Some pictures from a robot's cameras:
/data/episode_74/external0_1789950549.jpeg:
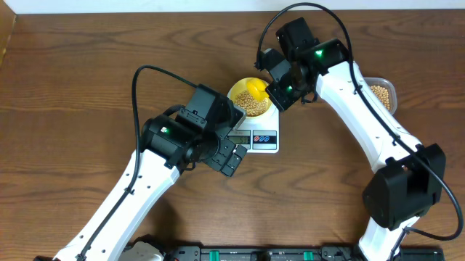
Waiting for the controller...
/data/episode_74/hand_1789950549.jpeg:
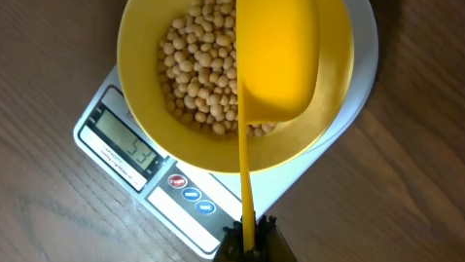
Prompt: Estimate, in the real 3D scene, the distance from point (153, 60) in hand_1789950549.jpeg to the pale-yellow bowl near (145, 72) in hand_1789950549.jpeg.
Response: about 0.4 inches

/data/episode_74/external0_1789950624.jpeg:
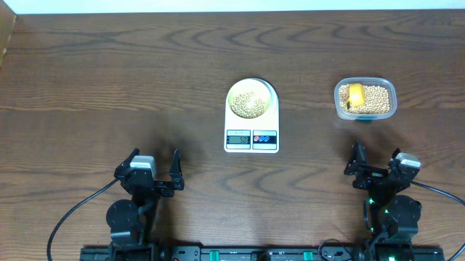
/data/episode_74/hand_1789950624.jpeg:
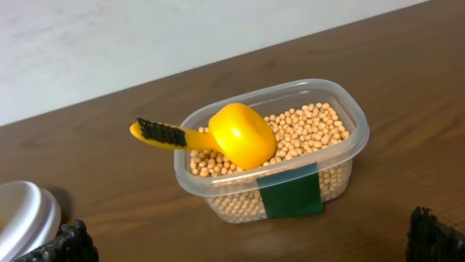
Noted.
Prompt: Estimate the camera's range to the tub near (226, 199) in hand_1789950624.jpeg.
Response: about 9.8 inches

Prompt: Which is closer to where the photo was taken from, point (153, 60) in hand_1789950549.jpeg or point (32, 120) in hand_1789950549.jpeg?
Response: point (153, 60) in hand_1789950549.jpeg

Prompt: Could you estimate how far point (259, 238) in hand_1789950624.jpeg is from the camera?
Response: about 10.5 inches

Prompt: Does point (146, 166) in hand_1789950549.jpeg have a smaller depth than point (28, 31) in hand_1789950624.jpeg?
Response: yes

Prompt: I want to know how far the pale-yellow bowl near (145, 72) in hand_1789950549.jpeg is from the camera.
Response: about 7.1 inches

